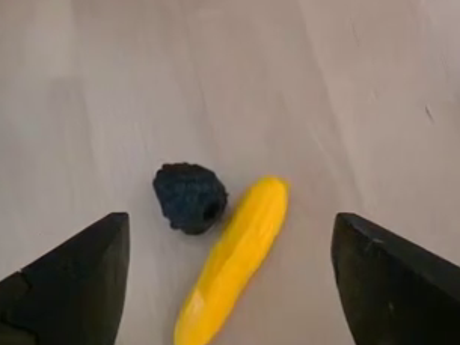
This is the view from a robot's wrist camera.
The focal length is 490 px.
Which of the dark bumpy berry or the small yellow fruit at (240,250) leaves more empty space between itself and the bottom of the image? The dark bumpy berry.
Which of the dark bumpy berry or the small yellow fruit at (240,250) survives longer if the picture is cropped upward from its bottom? The dark bumpy berry.
